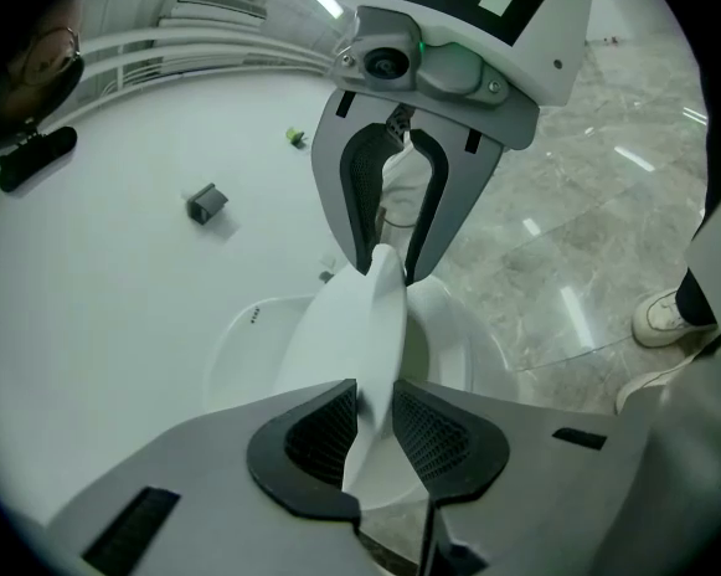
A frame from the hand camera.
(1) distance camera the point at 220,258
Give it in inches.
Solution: Roughly 30.5 in.
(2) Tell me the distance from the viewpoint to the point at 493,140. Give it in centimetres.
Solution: About 6.5 cm.
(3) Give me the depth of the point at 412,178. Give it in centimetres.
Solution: It's 100.1 cm away.
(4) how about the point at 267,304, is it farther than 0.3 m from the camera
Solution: Yes
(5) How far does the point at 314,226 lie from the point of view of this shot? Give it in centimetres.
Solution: Roughly 122.2 cm from the viewpoint.
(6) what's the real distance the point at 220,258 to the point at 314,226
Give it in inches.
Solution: Around 24.9 in, point to point.
